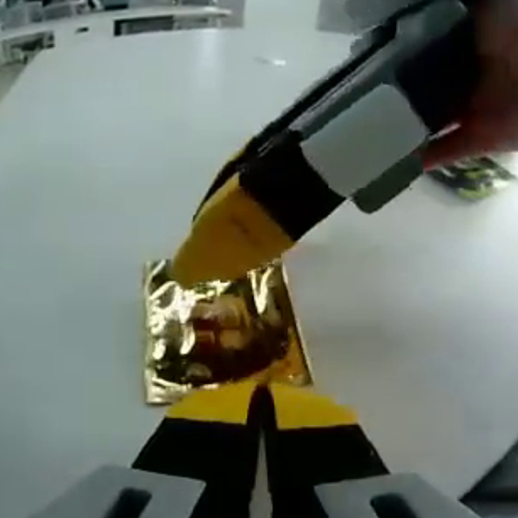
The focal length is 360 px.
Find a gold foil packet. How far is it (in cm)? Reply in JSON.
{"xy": [215, 332], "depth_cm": 14.1}
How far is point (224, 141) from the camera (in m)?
0.298
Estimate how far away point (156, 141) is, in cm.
29.2
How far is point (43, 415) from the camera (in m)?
0.102
